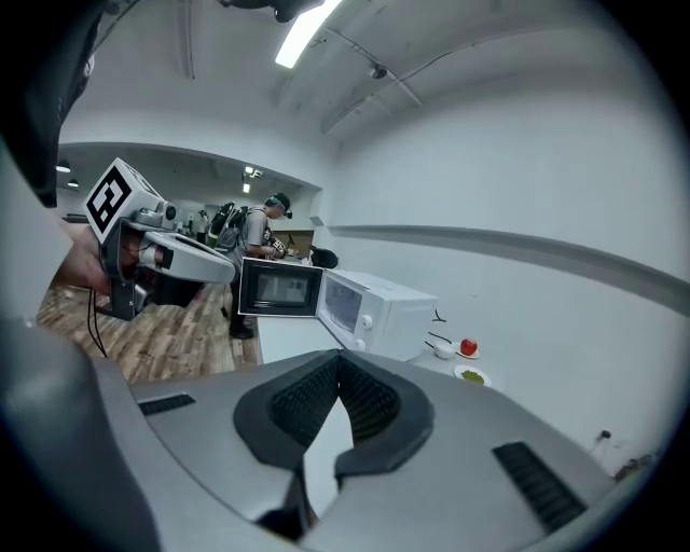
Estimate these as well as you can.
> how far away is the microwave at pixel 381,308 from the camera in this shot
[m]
0.4
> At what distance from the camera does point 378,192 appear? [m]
1.9
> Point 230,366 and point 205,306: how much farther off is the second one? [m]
0.8
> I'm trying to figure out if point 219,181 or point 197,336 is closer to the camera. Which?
point 197,336
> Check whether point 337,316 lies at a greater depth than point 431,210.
No.
